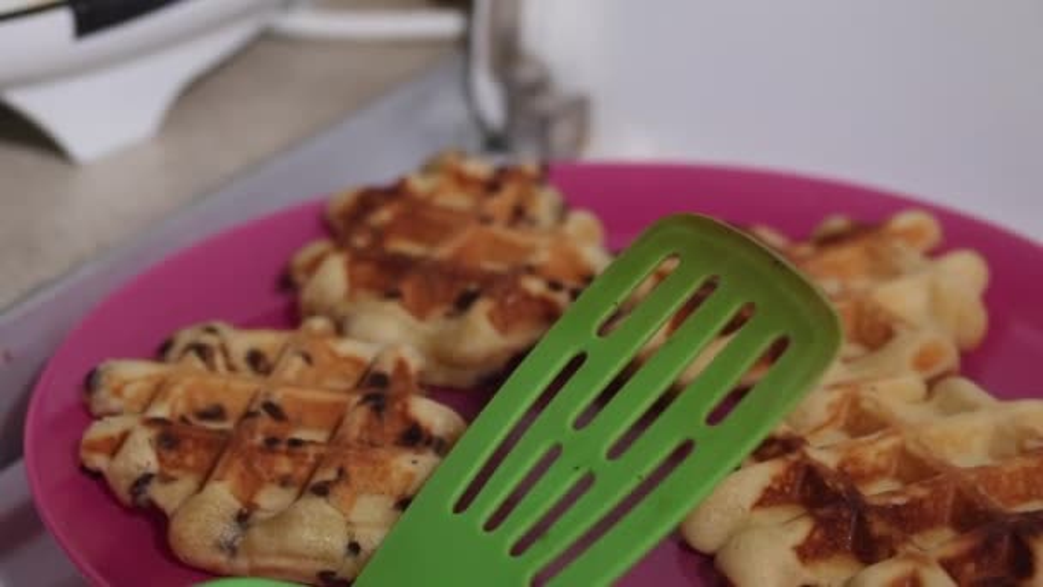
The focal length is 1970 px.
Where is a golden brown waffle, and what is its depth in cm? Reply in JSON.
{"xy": [870, 297], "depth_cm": 64.6}
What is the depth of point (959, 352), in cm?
65.1
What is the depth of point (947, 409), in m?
0.61
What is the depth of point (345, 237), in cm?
68.3
